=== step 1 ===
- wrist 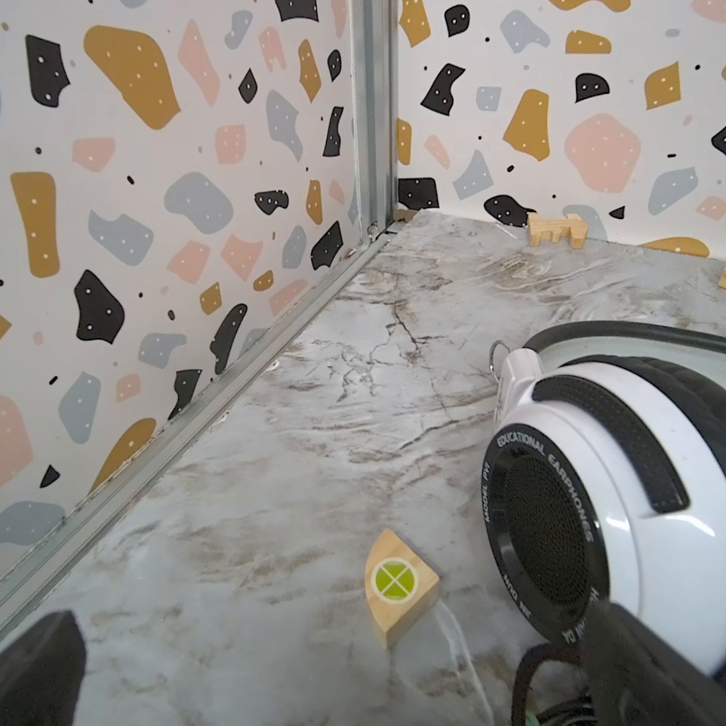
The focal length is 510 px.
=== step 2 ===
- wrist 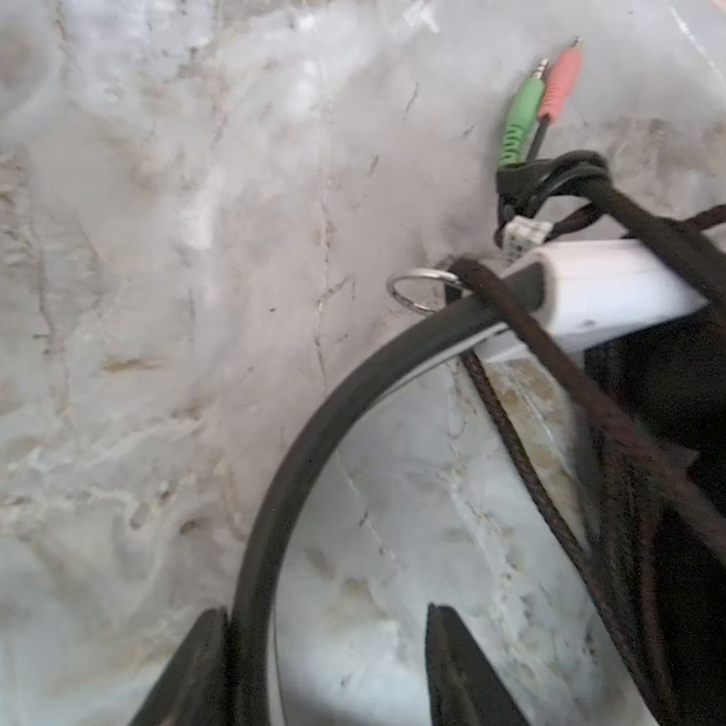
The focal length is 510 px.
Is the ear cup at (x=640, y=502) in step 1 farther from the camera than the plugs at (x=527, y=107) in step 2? No
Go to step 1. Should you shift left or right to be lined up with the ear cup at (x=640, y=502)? Right
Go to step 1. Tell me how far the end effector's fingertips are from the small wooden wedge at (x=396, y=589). ~11.3 centimeters
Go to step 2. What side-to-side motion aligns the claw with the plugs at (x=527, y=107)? Right by 6.7 centimeters
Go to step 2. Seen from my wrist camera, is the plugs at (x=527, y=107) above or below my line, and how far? Up by 8.0 centimeters
